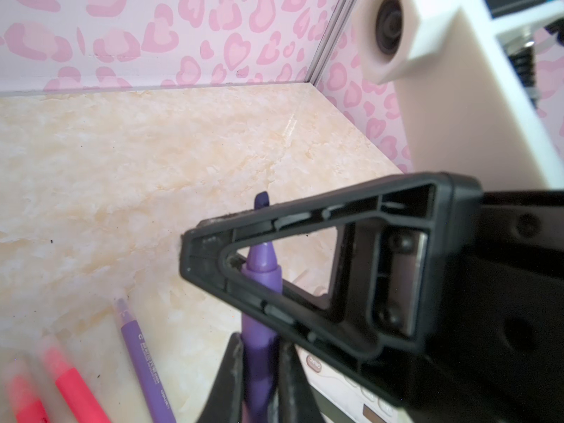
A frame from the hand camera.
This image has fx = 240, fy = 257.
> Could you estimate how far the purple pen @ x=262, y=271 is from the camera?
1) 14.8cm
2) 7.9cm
2
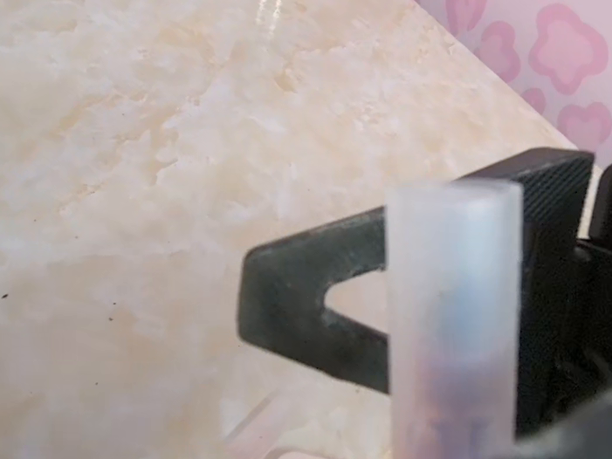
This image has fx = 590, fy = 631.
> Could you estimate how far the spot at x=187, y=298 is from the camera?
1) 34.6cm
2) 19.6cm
1
